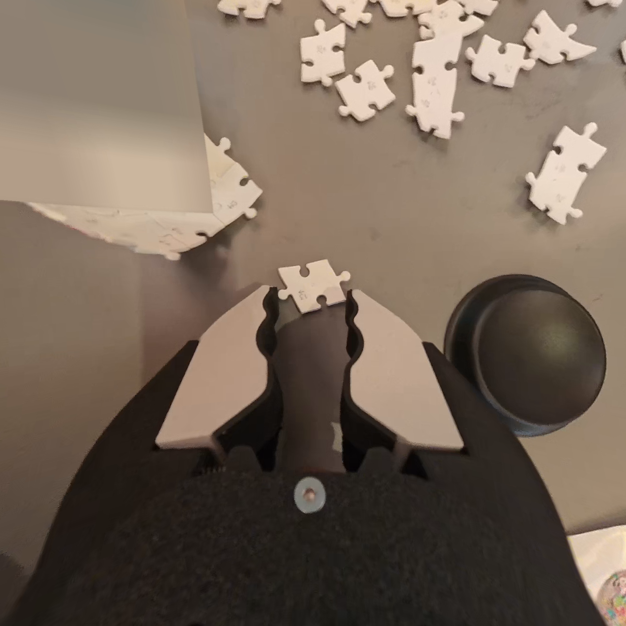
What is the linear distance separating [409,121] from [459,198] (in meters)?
0.055

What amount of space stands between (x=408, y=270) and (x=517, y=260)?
0.218ft

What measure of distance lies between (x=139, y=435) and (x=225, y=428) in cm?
2.0

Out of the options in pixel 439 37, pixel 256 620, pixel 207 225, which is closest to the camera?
pixel 256 620

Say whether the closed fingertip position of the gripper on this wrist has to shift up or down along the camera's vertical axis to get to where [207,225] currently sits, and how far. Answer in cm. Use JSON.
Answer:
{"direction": "up", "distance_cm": 3.4}

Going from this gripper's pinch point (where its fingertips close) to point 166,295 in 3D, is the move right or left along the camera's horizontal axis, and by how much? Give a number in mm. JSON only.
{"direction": "left", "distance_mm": 79}

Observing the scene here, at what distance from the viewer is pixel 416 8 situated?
0.160 metres

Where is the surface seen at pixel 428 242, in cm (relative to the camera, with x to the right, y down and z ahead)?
(6.8, -4.1, 15.4)

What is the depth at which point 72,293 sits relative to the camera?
139 millimetres

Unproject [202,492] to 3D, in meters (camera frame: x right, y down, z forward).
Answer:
(-0.021, 0.034, 0.049)

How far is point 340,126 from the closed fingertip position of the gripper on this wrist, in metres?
0.101

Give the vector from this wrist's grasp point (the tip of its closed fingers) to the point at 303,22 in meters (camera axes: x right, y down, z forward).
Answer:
(-0.005, -0.163, 0.014)

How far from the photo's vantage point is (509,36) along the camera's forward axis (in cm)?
16.5

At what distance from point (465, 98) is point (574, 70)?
0.249 ft

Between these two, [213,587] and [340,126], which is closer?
[213,587]

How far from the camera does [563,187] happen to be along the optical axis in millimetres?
157

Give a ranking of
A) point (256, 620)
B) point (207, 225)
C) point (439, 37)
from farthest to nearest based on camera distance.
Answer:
point (439, 37) → point (207, 225) → point (256, 620)

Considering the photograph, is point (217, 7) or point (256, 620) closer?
point (256, 620)

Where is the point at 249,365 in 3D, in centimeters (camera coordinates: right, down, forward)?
(-2.0, 1.6, 8.2)

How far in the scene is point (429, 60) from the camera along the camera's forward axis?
0.156 meters

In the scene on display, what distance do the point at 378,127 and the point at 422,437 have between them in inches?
6.64

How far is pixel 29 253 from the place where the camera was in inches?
5.46

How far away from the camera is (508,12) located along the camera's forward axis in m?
0.166

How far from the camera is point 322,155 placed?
0.153m

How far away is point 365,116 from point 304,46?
0.055m

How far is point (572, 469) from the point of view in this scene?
148 millimetres

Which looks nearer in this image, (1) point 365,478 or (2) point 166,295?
(1) point 365,478
